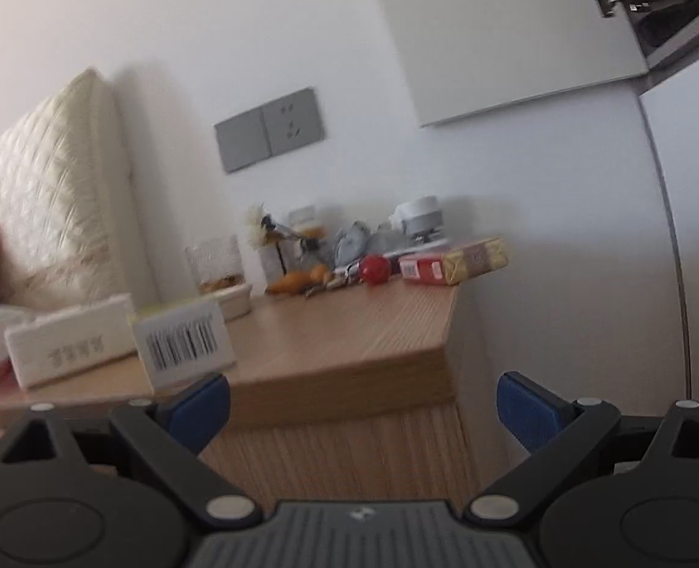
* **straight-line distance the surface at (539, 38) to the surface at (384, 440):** 57 centimeters
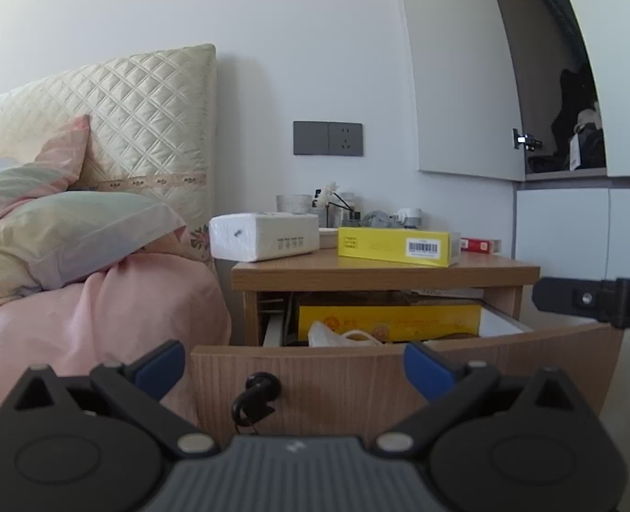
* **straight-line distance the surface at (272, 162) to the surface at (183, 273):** 39 centimeters
